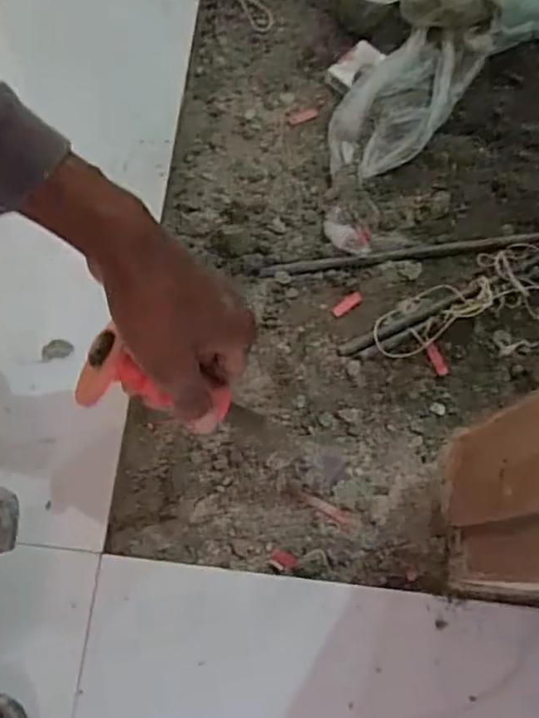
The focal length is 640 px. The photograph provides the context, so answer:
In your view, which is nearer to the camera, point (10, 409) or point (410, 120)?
point (10, 409)

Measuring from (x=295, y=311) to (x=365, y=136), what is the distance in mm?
186

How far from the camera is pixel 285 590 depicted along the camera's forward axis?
18.62 inches

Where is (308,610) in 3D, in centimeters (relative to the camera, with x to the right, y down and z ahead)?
(2.9, 18.8, 46.9)

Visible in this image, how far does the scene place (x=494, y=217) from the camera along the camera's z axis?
0.61 metres

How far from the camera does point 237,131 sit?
2.052 ft

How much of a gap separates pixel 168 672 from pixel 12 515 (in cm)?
20.5

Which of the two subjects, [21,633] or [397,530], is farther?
[397,530]

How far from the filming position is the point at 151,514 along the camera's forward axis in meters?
0.51

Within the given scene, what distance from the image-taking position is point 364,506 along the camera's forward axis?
1.701 ft

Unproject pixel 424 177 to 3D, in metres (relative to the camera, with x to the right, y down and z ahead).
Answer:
(0.145, -0.171, 0.614)

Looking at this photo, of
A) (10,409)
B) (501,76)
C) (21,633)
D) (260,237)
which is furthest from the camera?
(501,76)

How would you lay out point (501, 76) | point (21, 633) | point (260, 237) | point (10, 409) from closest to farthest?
point (21, 633) → point (10, 409) → point (260, 237) → point (501, 76)

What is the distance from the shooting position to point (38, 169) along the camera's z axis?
30.8 centimetres

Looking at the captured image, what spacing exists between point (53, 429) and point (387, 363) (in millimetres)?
284

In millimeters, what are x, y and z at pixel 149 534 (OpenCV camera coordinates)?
(-96, 141, 501)

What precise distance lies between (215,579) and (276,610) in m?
0.05

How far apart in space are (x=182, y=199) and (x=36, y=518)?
1.002ft

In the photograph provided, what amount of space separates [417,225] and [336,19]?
0.776 feet

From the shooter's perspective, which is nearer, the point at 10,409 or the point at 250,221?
the point at 10,409

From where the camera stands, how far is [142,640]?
1.496ft

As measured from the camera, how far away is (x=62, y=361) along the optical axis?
0.51 meters

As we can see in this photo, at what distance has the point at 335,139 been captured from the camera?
62.0 cm
